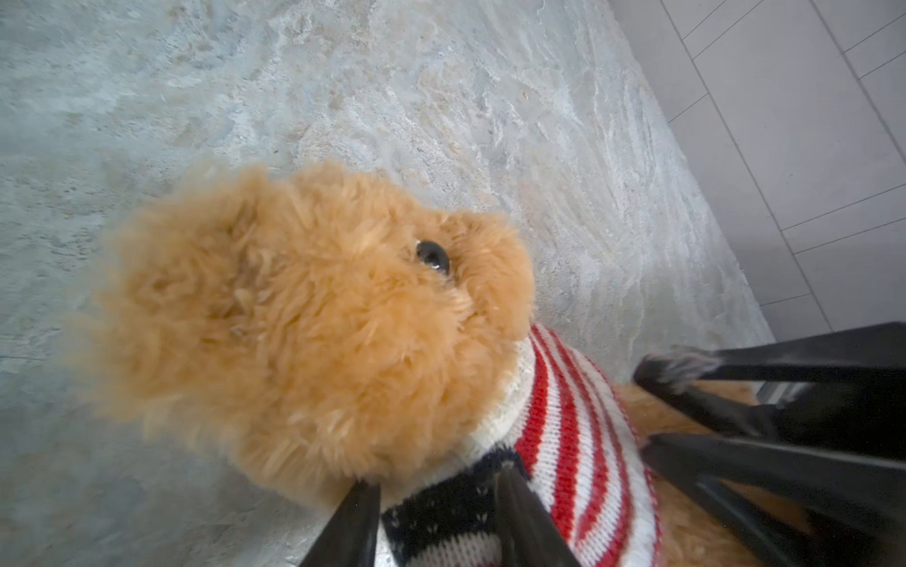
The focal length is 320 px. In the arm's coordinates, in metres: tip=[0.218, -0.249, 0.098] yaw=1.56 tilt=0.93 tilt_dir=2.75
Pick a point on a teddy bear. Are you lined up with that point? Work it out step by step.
Teddy bear: pixel (309, 327)
Going straight down, the gripper lands at: (434, 485)
Gap right in the image ≈ -0.041 m
Gap up in the image ≈ 0.037 m
Image right, in the arm's axes = (cos(yaw), sin(yaw)) = (cos(1.56), sin(1.56)) = (0.011, 1.000)
Image up, in the arm's axes = (-sin(yaw), cos(yaw)) = (-1.000, 0.011)
Move = gap right × image right + gap up × image up = -0.041 × (0.011, 1.000) + 0.037 × (-1.000, 0.011) = (-0.037, -0.041) m
Goal = tip + move = (0.218, -0.249) + (-0.037, -0.041) = (0.181, -0.290) m
Distance to move = √((-0.037)² + (-0.041)²) = 0.055 m
Lined up (within 0.02 m)? 0.055 ≥ 0.02, so no
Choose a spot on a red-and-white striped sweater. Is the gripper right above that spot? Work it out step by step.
Red-and-white striped sweater: pixel (571, 438)
Going straight down, the gripper lands at: (434, 485)
Gap right in the image ≈ 0.044 m
Gap up in the image ≈ 0.011 m
Image right, in the arm's axes = (cos(yaw), sin(yaw)) = (cos(1.56), sin(1.56)) = (0.011, 1.000)
Image up, in the arm's axes = (-sin(yaw), cos(yaw)) = (-1.000, 0.011)
Move = gap right × image right + gap up × image up = 0.044 × (0.011, 1.000) + 0.011 × (-1.000, 0.011) = (-0.011, 0.044) m
Goal = tip + move = (0.218, -0.249) + (-0.011, 0.044) = (0.207, -0.205) m
Distance to move = √((-0.011)² + 0.044²) = 0.045 m
Lined up (within 0.02 m)? 0.045 ≥ 0.02, so no
